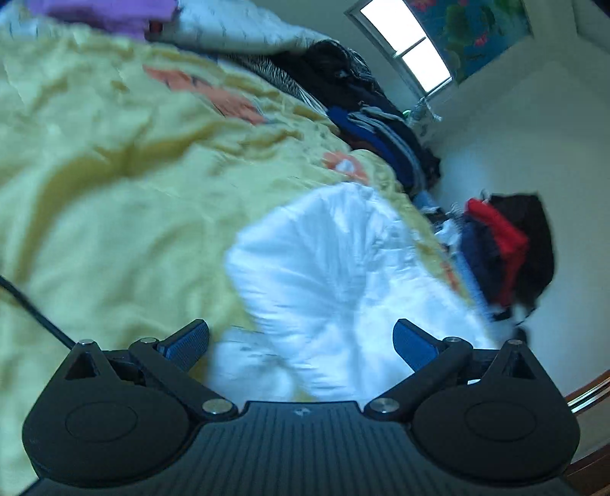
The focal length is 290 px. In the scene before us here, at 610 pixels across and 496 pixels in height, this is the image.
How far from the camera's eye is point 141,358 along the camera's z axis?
77 mm

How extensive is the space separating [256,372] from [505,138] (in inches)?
114.97

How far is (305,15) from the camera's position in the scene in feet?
4.314

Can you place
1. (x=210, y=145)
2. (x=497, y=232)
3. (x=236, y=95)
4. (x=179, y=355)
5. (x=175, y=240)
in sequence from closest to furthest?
(x=179, y=355) < (x=175, y=240) < (x=210, y=145) < (x=236, y=95) < (x=497, y=232)

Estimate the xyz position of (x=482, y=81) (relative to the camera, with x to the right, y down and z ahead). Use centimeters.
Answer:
(168.8, -160.4, 188.7)

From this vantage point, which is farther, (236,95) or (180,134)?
(236,95)

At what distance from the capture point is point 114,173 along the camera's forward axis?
154mm

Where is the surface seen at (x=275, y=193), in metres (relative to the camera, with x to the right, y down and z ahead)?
(-0.024, -0.058, 0.268)

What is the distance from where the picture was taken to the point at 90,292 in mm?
110

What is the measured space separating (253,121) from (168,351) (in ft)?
1.130

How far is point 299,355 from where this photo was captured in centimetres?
17.0

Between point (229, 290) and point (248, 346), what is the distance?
0.037 m

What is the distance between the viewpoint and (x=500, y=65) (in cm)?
170.7

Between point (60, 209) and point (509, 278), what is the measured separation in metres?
1.901

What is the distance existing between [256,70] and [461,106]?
8.109 feet

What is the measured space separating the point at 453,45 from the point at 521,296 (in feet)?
6.371

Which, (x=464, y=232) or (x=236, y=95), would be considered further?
(x=464, y=232)

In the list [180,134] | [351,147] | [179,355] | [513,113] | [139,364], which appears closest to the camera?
[139,364]

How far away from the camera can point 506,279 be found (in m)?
1.394

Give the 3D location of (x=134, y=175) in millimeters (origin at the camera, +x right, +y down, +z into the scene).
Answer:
(-116, -54, 168)

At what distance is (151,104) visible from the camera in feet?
0.716

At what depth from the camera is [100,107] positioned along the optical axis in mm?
171

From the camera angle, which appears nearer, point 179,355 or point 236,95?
point 179,355
